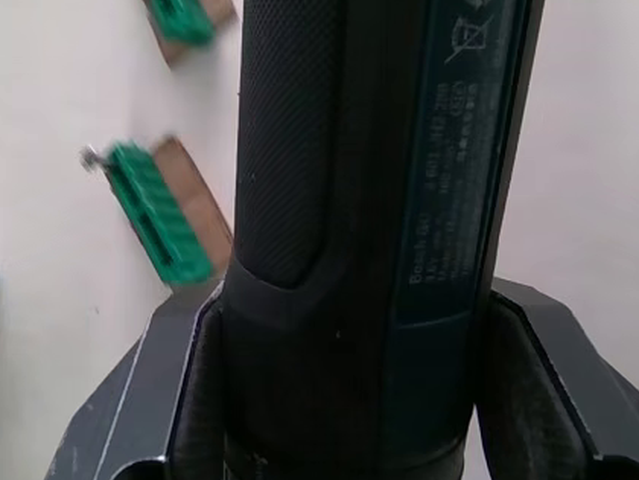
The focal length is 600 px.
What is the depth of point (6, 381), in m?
0.220
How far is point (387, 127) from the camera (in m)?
0.061
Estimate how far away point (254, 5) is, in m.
0.066
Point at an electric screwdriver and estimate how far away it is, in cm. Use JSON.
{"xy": [393, 0], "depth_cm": 5.7}
